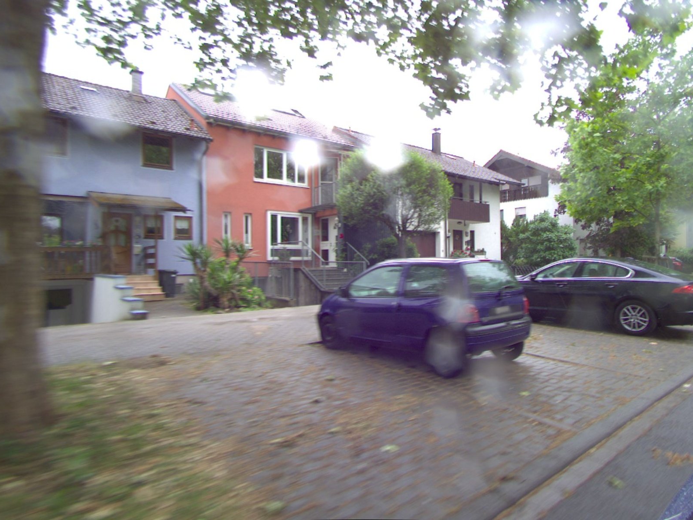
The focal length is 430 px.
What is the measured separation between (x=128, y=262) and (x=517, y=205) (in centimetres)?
3146

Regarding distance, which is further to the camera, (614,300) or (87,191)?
(87,191)

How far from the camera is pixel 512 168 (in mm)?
38981

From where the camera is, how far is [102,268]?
565 inches

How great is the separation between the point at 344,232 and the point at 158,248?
706cm

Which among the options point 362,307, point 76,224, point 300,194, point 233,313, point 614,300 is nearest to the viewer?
point 362,307

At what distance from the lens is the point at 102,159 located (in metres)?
15.0

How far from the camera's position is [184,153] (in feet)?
54.8

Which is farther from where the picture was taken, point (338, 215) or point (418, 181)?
point (338, 215)

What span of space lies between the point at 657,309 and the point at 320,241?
14.5 m

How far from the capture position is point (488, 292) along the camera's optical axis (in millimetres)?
5220

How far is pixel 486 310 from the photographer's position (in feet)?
17.0

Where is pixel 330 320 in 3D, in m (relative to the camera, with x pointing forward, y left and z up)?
(7.06, 0.25, -0.94)

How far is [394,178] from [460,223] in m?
10.9

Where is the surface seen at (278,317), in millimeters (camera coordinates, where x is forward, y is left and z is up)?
(9701, 1513, -1245)

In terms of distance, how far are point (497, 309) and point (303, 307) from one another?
704 centimetres

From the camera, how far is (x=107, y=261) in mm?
14048

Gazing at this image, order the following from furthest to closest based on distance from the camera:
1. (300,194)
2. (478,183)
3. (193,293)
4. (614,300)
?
1. (478,183)
2. (300,194)
3. (193,293)
4. (614,300)

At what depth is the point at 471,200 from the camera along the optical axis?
23.3 metres

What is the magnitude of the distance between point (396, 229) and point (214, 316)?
867 cm

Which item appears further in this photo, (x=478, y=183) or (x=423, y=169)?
(x=478, y=183)

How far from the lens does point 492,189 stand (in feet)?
87.5

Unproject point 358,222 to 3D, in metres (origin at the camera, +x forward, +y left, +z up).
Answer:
(16.86, -0.48, 1.43)
